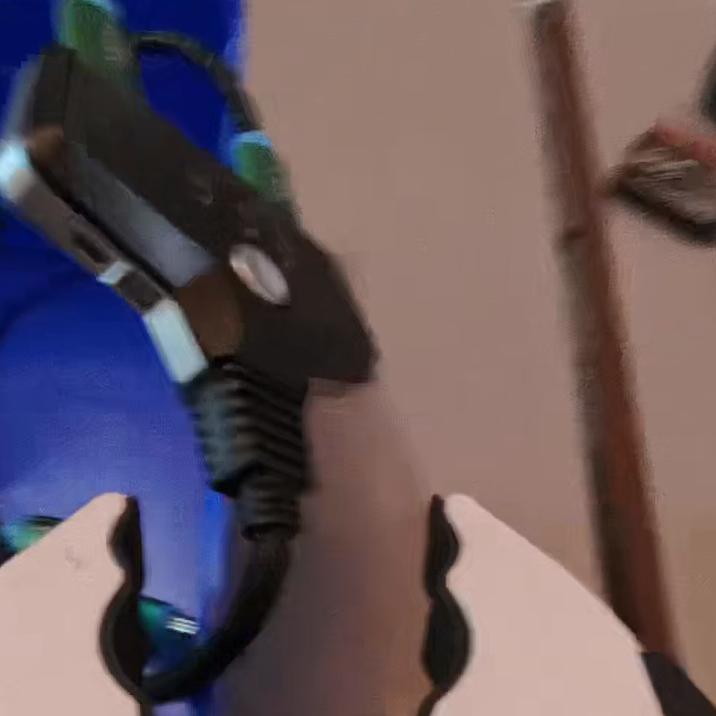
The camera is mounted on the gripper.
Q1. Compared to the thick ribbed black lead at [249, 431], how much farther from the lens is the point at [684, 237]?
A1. 0.230 m

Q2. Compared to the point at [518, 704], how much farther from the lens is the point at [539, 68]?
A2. 0.371 m

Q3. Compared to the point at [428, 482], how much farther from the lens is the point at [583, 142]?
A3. 0.124 m

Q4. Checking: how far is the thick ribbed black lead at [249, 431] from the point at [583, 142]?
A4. 0.316 m

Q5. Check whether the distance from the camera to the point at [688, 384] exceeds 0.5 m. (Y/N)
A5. N

